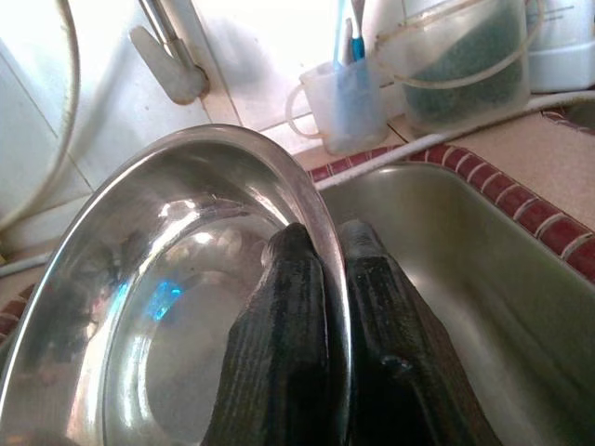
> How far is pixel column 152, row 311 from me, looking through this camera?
17.4 cm
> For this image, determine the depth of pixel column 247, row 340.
6.1 cm
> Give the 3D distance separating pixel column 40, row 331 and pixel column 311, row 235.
14.3 cm
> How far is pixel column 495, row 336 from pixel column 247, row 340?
28.3 cm
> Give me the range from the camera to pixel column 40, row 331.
15.9 cm
